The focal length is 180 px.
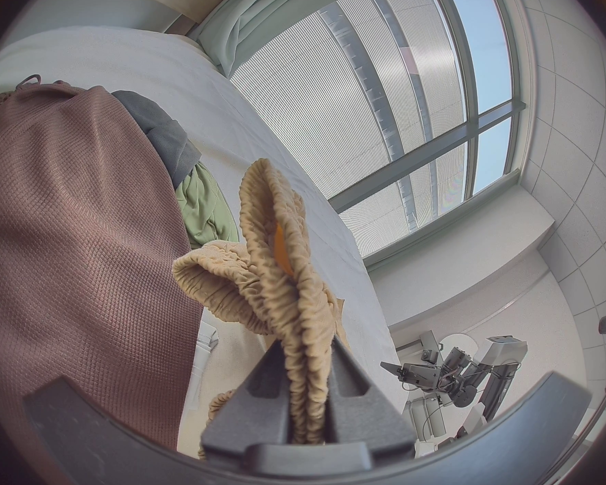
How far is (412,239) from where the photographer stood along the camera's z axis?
1.94 meters

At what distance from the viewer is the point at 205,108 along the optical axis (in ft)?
1.14

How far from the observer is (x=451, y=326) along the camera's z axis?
6.230ft

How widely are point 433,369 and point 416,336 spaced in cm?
243.0

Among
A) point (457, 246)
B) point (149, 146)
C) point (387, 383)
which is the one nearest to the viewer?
point (149, 146)

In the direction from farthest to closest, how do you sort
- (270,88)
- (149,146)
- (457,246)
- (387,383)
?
(457,246)
(270,88)
(387,383)
(149,146)

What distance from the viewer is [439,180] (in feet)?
5.00

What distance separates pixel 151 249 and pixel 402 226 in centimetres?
225.3

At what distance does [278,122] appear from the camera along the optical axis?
38.91 inches

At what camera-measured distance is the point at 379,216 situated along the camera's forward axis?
5.775 feet

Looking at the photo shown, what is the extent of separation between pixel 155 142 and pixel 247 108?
30.82 inches

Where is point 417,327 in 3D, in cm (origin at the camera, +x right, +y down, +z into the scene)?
(161.4, 121.1, 210.0)

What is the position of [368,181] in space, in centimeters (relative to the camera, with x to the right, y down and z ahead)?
(58.3, -54.0, 147.9)

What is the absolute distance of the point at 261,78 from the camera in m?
0.75

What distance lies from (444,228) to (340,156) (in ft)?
5.44

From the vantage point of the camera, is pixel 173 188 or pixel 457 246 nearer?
pixel 173 188

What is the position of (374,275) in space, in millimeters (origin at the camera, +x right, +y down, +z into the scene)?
(927, 428, 2210)

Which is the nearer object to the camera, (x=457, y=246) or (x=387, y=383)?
(x=387, y=383)

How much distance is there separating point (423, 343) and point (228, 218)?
2.63m

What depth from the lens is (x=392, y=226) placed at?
1.89m

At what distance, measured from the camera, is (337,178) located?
1.45m

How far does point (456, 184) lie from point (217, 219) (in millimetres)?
2450

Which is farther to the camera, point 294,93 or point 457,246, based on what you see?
point 457,246
